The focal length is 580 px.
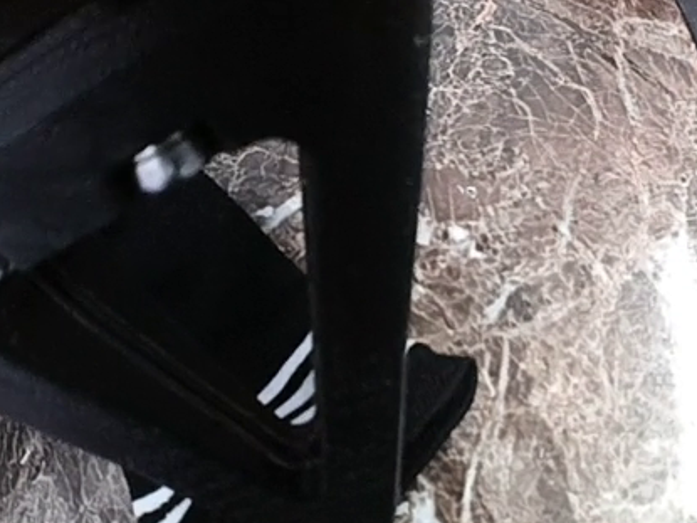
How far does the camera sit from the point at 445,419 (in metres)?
0.108

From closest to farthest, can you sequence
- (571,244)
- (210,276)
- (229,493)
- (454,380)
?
1. (229,493)
2. (454,380)
3. (571,244)
4. (210,276)

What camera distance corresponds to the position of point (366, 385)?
6.3 centimetres

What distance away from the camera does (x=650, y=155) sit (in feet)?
0.453

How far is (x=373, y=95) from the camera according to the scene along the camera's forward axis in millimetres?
43

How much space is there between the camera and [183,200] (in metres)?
0.173

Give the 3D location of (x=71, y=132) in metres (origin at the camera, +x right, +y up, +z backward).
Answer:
(-0.020, 0.010, -0.038)

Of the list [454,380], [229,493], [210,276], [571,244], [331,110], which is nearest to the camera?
[331,110]

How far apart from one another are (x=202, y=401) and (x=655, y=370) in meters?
0.099

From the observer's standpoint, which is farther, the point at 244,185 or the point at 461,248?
the point at 244,185

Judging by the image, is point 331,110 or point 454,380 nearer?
point 331,110

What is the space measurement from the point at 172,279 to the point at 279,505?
10.6 cm

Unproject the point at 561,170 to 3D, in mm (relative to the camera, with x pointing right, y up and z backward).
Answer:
(56, 25, -145)

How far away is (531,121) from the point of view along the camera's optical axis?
15.4 centimetres

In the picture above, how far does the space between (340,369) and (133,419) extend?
0.079ft

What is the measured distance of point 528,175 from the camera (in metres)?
0.147

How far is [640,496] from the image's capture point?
104 millimetres

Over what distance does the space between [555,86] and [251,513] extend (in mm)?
141

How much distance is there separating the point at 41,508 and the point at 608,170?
192 millimetres

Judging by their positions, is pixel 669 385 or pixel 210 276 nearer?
pixel 669 385

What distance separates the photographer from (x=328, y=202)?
1.90 inches

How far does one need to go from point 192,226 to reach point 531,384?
10.6cm

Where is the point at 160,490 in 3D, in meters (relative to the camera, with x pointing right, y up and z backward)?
(-0.047, -0.057, -0.132)
